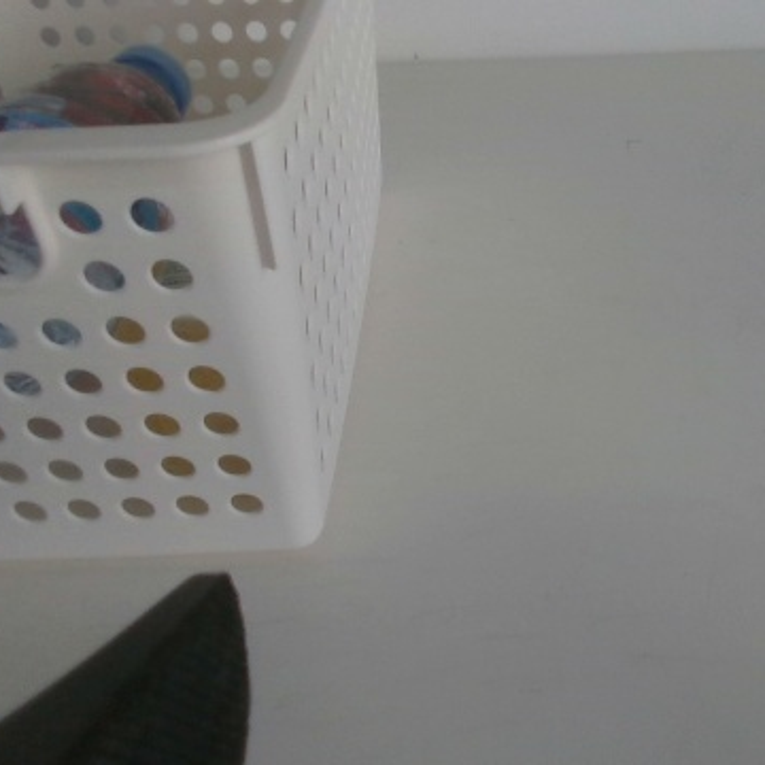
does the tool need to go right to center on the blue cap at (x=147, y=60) No
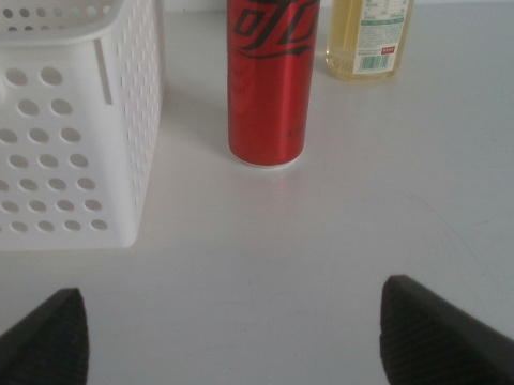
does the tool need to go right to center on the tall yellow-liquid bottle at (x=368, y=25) Yes
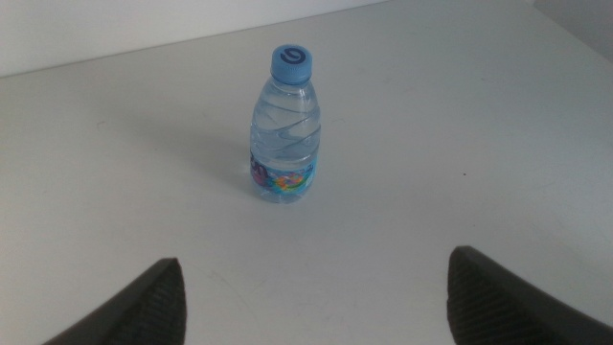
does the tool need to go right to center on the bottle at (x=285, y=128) No
